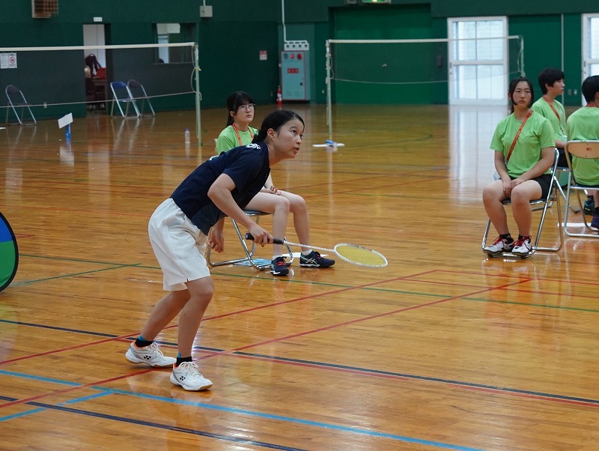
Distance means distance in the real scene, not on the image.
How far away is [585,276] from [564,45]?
20.0 m

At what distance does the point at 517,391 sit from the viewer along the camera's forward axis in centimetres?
436

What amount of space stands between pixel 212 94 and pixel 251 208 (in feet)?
72.3

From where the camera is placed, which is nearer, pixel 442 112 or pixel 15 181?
pixel 15 181

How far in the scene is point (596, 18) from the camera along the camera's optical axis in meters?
25.1

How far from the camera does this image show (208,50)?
28.4 metres

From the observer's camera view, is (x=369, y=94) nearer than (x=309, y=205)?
No

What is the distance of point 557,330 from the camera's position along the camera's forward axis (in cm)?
538

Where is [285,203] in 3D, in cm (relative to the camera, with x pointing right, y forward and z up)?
(-10, 712, 16)

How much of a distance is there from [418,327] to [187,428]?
1.92 meters

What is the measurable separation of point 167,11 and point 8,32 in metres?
4.92

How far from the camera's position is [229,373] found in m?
4.73

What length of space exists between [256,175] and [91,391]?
3.97 feet

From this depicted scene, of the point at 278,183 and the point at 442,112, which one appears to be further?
the point at 442,112

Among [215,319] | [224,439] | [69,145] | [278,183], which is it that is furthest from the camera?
[69,145]

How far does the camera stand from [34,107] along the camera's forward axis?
24656mm

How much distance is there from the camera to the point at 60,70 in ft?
82.7

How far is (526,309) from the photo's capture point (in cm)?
588

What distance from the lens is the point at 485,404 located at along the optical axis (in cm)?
420

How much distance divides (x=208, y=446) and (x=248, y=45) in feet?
87.6

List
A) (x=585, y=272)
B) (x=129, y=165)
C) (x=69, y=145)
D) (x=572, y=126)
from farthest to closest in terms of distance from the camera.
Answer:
(x=69, y=145)
(x=129, y=165)
(x=572, y=126)
(x=585, y=272)

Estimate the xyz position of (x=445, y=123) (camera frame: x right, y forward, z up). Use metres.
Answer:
(3.13, 21.55, 2.20)

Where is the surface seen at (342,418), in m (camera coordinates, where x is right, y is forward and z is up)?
(0.17, 4.05, -0.78)
